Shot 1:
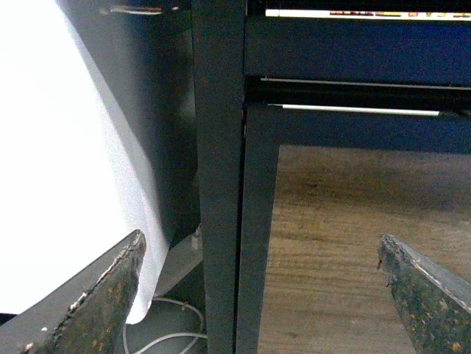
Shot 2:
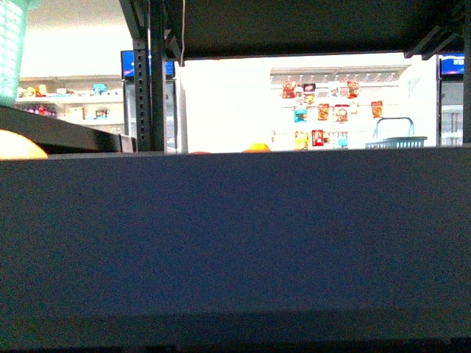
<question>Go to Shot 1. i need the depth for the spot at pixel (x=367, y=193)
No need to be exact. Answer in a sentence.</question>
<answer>It's about 25 cm away.</answer>
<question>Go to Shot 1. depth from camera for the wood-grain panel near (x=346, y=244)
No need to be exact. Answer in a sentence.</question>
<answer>It's roughly 28 cm from the lens.</answer>
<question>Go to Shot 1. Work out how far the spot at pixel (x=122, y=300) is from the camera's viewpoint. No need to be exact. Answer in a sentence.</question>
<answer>I'd estimate 8 cm.</answer>
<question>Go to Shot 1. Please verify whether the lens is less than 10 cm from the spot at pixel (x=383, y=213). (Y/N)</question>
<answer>N.</answer>
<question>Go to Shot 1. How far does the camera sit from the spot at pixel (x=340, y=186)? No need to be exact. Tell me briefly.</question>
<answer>Around 24 cm.</answer>
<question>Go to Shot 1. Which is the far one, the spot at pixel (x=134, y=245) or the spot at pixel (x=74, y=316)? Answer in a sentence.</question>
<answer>The spot at pixel (x=134, y=245), it's more distant.</answer>
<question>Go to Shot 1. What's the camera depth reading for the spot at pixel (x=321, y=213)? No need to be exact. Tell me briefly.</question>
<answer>Roughly 26 cm.</answer>
